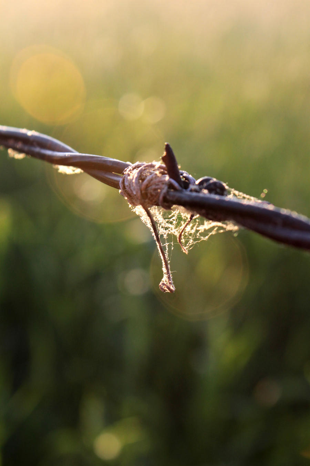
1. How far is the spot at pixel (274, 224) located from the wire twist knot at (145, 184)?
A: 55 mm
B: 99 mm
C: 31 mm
C
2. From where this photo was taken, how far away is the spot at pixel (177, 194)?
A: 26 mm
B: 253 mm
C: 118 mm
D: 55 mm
C
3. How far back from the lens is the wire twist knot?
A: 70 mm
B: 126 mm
B
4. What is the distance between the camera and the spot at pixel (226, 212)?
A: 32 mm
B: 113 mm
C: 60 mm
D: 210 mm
B
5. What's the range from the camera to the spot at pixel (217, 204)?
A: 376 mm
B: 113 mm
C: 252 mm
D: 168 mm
B
